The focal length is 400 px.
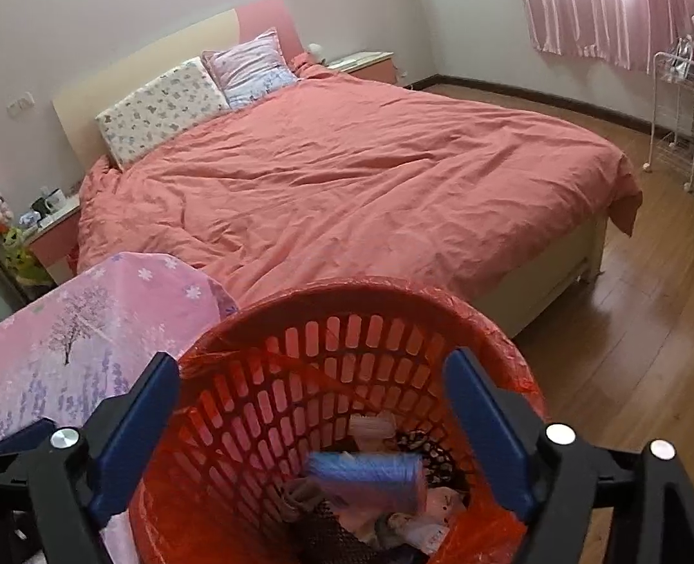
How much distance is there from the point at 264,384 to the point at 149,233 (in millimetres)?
922

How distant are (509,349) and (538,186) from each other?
26.05 inches

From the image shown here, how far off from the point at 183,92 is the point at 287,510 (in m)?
2.093

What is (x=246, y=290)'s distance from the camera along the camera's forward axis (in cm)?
76.9

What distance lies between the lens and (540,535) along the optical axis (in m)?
0.052

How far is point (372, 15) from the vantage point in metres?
2.394

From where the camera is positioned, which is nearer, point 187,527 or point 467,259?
point 187,527

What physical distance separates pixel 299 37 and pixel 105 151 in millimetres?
1427

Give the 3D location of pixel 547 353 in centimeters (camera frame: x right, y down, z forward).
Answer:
(56.4, 20.6, 100.6)

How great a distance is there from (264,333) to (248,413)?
81 millimetres

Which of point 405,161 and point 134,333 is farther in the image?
point 405,161

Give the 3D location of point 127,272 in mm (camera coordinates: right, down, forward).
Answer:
(-270, -8, 439)

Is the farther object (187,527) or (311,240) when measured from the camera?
(311,240)

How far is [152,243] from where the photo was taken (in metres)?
1.037

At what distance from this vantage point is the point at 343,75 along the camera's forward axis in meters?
1.884

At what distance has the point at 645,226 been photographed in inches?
47.79

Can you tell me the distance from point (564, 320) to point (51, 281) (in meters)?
2.570

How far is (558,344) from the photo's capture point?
1016mm

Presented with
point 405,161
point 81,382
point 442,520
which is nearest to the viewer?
point 81,382

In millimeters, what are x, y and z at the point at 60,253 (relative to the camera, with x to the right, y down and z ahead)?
(-1543, -128, 1750)

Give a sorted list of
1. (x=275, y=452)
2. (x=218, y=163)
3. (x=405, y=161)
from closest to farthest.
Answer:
(x=275, y=452), (x=405, y=161), (x=218, y=163)

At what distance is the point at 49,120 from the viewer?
66.13 inches

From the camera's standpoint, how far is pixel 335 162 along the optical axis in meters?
1.104
